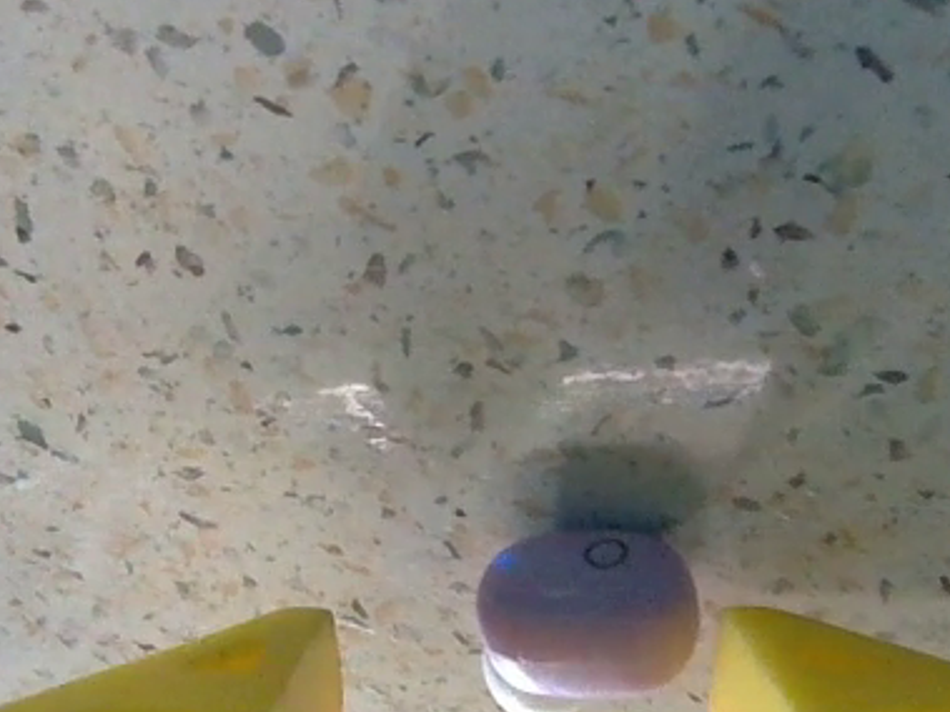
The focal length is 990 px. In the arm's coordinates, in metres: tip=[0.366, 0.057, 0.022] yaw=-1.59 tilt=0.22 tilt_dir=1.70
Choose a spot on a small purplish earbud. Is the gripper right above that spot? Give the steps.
Small purplish earbud: pixel (590, 617)
Where the gripper would land: (524, 657)
Offset right in the picture ≈ 0.006 m
Offset up in the picture ≈ 0.007 m
Picture right, in the arm's axes = (cos(yaw), sin(yaw)) = (cos(-1.59), sin(-1.59)) = (-0.019, -1.000)
Picture up, in the arm's axes = (-sin(yaw), cos(yaw)) = (1.000, -0.019)
Move = offset right · picture right + offset up · picture up = 0.006 · (-0.019, -1.000) + 0.007 · (1.000, -0.019) = (0.007, -0.006) m
New position = tip + move = (0.366, 0.057) + (0.007, -0.006) = (0.373, 0.051) m
Length of the move = √(0.007² + (-0.006)²) = 0.009 m
Lined up (within 0.02 m)? 0.009 < 0.02, so yes
